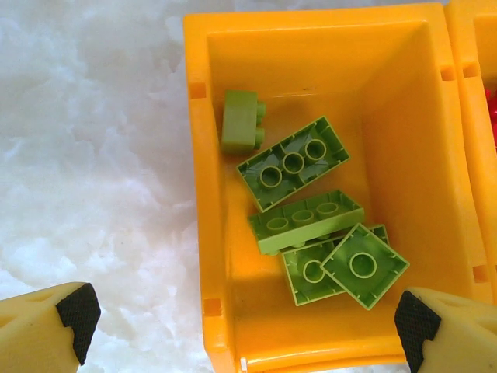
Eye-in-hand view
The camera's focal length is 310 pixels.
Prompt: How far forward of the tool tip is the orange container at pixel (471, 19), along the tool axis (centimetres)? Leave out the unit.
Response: 8.9

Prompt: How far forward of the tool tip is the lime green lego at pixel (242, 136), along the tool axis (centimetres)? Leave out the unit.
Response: 9.9

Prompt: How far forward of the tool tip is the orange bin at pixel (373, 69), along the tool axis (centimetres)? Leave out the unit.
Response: 12.0

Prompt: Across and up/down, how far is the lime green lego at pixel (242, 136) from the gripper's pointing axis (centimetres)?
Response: left 0.2; up 2.3

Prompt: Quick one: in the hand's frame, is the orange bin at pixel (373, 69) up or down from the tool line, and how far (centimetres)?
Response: up 5.7

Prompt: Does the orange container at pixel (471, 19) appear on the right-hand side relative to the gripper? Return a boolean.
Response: True

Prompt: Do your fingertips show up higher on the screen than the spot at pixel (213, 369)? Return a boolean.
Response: True

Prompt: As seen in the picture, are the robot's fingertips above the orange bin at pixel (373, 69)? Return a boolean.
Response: False

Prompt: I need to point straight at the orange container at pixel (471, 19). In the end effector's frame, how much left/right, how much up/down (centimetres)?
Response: right 10.2; up 8.1

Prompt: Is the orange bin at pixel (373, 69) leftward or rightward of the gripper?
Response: right

